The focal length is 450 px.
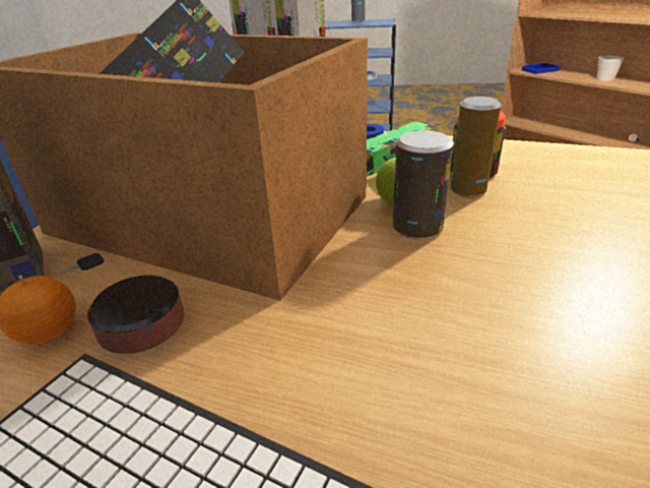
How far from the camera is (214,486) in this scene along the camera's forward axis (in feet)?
0.985

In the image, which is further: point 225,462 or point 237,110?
point 237,110

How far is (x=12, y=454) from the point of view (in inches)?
12.71

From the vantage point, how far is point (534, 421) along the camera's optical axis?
0.346m

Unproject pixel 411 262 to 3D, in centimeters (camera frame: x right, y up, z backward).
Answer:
(10.2, -2.2, -52.9)

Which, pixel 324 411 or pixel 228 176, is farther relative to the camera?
pixel 228 176

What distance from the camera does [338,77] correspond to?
504mm

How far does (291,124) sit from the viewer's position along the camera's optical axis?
42.8 centimetres

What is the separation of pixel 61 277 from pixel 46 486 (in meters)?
0.293

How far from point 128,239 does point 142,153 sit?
134 millimetres

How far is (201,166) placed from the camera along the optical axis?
42.9 cm

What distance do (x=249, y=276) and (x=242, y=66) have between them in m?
0.329

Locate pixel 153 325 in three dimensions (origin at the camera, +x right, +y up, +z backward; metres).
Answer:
(-0.159, -0.076, -0.416)

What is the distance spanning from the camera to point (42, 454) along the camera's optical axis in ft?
1.066

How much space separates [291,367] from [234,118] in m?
0.224

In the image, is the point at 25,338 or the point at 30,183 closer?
the point at 25,338

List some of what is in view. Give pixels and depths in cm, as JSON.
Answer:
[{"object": "can", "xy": [474, 145], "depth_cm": 61.4}, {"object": "key", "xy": [86, 263], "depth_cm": 55.1}]

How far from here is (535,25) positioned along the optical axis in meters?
2.004
